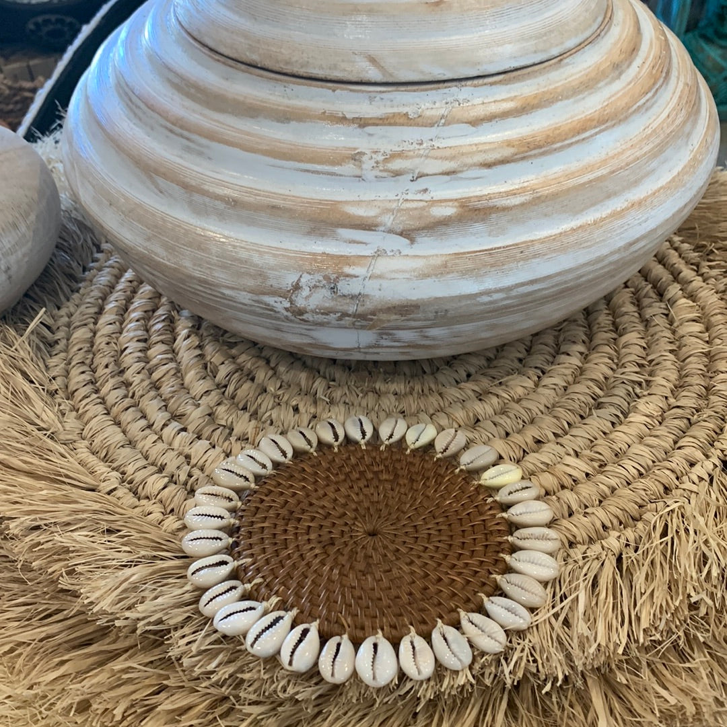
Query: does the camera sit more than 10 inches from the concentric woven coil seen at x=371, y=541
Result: Yes.
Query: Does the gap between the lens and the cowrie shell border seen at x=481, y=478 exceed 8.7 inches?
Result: Yes.
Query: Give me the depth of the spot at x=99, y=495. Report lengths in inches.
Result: Approx. 17.6 inches.
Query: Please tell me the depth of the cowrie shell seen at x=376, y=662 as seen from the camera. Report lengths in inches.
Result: Approx. 15.4 inches.
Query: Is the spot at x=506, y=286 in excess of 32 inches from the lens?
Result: No.
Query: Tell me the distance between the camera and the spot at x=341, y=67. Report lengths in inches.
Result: Approx. 15.8 inches.
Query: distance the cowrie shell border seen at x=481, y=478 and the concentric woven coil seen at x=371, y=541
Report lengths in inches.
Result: Approx. 2.1 inches.
